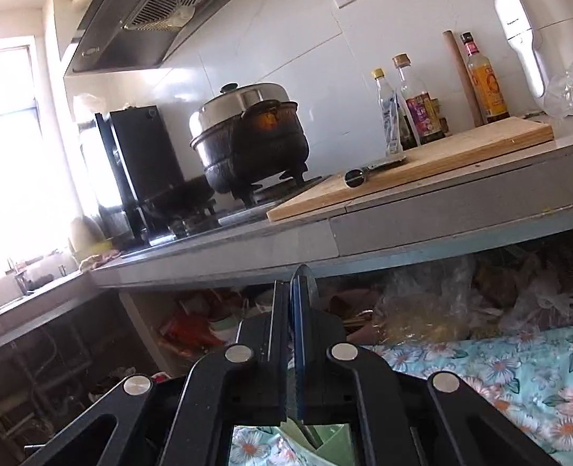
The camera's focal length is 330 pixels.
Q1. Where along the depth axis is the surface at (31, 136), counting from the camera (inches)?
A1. 59.5

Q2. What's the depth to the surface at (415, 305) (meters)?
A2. 0.619

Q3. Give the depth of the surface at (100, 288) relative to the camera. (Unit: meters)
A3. 1.174

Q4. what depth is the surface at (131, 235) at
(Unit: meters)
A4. 1.258

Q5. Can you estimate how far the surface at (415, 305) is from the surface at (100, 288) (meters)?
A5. 1.169

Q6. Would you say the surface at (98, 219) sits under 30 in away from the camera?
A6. No.

